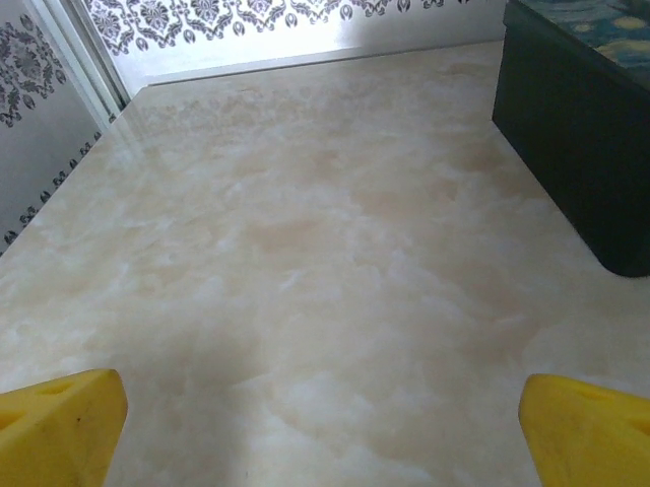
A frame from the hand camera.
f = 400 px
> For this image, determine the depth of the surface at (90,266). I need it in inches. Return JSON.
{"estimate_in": 10.6}
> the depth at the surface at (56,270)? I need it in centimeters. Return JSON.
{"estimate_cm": 27.2}
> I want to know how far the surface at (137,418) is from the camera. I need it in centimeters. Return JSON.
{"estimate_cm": 18.8}
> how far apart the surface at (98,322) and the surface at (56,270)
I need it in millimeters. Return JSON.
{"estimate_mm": 69}
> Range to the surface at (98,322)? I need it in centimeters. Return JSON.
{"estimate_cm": 23.4}
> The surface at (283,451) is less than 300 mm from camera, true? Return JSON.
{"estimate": true}
